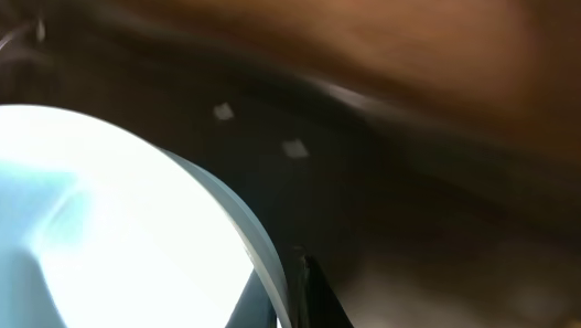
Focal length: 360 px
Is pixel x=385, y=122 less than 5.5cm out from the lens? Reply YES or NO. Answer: NO
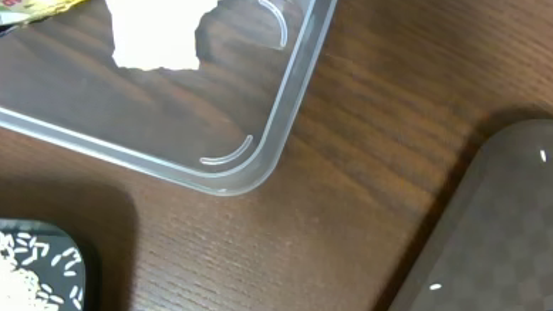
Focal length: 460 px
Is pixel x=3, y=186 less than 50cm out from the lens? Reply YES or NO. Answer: YES
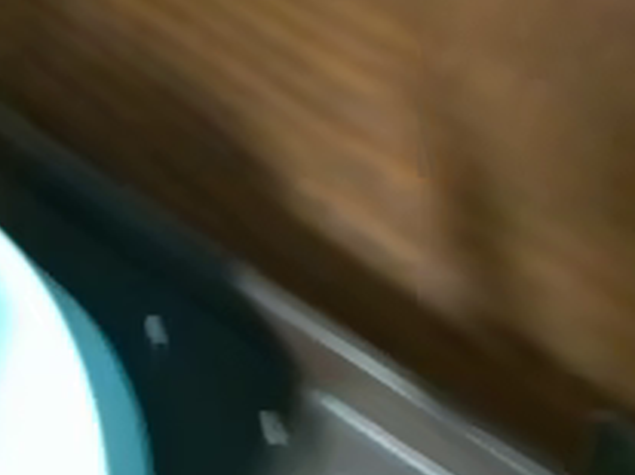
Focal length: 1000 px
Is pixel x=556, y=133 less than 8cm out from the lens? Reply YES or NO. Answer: NO
